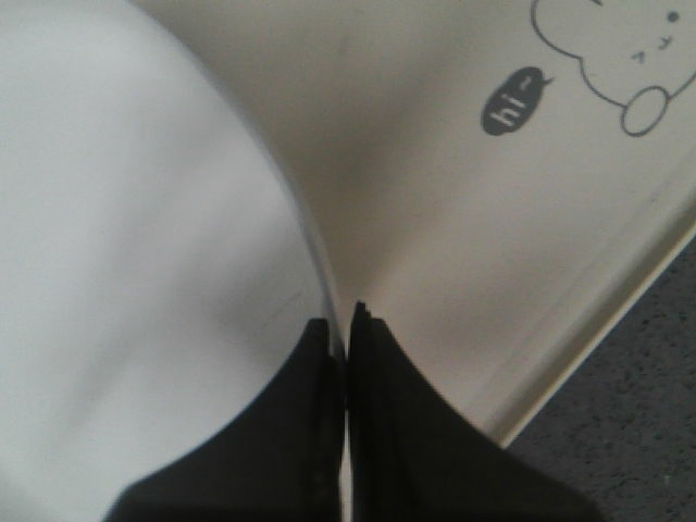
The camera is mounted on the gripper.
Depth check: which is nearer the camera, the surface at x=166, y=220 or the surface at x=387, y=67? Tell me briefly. The surface at x=166, y=220.
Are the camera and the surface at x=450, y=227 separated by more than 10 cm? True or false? true
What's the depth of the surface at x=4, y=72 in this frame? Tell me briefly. 15.6 cm from the camera.
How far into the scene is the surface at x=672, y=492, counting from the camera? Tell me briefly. Somewhere near 20.9 cm.
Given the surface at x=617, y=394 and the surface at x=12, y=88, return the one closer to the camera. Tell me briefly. Pretty sure it's the surface at x=12, y=88.
